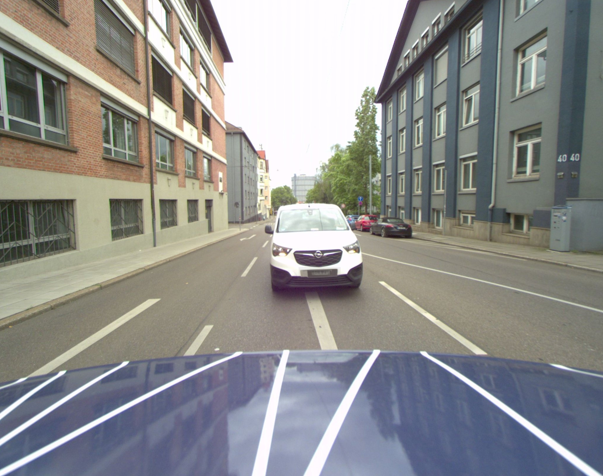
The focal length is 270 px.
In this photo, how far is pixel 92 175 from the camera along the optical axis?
27.7ft

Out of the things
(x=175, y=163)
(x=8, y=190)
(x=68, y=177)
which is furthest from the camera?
(x=175, y=163)

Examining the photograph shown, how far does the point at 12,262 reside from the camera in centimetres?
608

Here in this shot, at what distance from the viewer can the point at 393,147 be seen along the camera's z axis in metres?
25.8

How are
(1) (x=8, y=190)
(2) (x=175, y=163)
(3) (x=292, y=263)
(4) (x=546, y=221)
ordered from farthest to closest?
(2) (x=175, y=163)
(4) (x=546, y=221)
(1) (x=8, y=190)
(3) (x=292, y=263)

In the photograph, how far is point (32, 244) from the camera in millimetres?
6655

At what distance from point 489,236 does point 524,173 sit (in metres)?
3.31

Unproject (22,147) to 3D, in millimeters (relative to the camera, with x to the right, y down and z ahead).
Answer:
(-6865, -2227, 6024)

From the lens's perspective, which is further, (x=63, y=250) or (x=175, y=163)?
(x=175, y=163)

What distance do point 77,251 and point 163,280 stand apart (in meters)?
3.19

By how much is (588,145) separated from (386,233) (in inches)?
367

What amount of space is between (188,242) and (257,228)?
15.9 meters

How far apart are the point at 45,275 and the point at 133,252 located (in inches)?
162

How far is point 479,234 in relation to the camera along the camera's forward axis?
1506 centimetres

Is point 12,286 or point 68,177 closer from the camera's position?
point 12,286

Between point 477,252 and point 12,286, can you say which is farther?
point 477,252

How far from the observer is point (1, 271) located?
5904mm

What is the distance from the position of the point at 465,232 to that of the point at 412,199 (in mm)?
7273

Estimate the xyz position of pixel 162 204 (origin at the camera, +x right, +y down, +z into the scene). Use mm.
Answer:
(-7398, -1773, 13662)

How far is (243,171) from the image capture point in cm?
3895

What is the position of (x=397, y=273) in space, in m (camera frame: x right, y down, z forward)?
(2.53, 0.93, 7.40)

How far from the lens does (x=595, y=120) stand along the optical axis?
10.1 meters

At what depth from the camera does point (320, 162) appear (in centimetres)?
6110
